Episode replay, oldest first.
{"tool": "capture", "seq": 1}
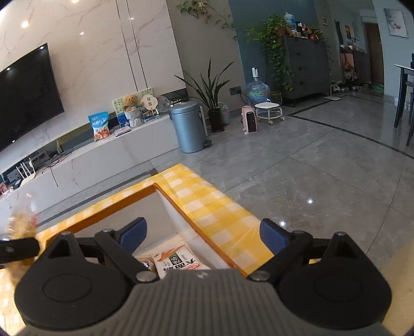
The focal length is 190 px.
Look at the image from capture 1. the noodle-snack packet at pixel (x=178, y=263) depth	0.25 meters
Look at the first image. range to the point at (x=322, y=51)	2.07 meters
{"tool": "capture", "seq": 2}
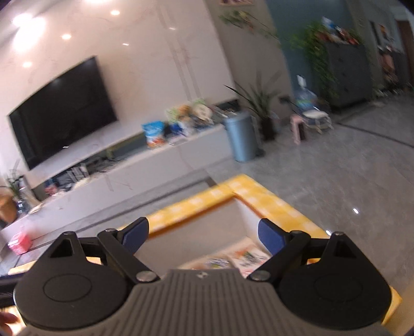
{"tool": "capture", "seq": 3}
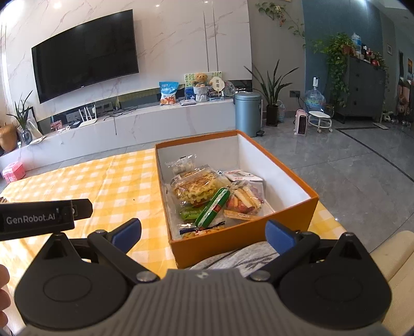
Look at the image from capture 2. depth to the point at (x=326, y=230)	0.74 meters
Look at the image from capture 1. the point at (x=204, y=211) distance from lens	0.38 meters
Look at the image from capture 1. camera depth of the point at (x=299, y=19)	1.95 meters
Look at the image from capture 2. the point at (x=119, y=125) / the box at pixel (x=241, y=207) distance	1.64 meters
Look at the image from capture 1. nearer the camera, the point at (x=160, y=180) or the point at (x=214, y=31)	the point at (x=160, y=180)
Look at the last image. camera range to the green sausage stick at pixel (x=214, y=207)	0.32 meters
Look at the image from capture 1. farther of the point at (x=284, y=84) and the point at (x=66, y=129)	the point at (x=284, y=84)
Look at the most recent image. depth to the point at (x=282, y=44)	1.69 meters
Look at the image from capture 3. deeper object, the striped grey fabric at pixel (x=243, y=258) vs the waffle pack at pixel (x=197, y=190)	the waffle pack
